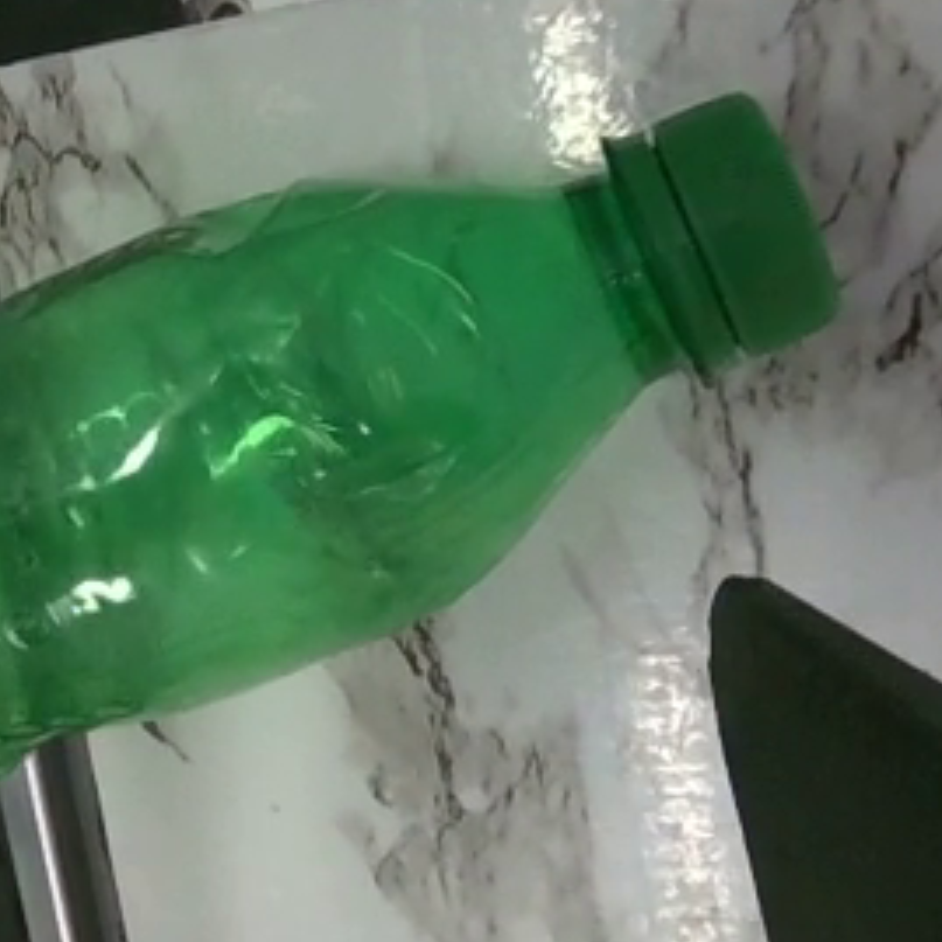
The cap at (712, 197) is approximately 2 cm in width.
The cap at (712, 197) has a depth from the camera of 15 cm.
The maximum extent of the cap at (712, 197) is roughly 3 cm.
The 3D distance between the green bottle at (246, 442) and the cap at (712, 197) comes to 6 cm.
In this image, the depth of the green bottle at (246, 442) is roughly 15 cm.
